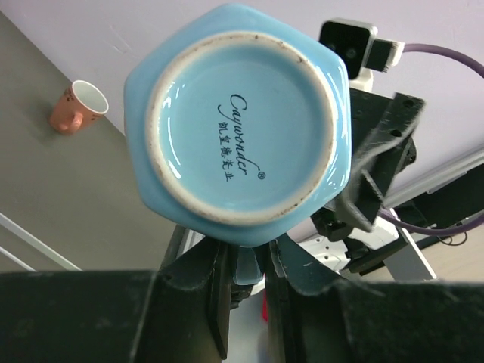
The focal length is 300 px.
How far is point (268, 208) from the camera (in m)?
0.076
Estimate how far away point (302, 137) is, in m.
0.075
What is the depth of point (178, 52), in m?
0.071
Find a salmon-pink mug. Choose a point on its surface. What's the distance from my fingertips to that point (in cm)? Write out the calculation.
Where the fingertips would meet: pixel (247, 220), depth ≈ 14.9 cm
Salmon-pink mug: pixel (83, 103), depth ≈ 48.5 cm
Forward = object depth - fingertip depth = 48.5 - 14.9 = 33.6 cm
Right of the fingertips ≈ -27.0 cm
Down from the fingertips ≈ -14.8 cm
Distance = sqrt(forward^2 + right^2 + down^2) = sqrt(33.6^2 + (-27.0)^2 + (-14.8)^2) = 45.6 cm
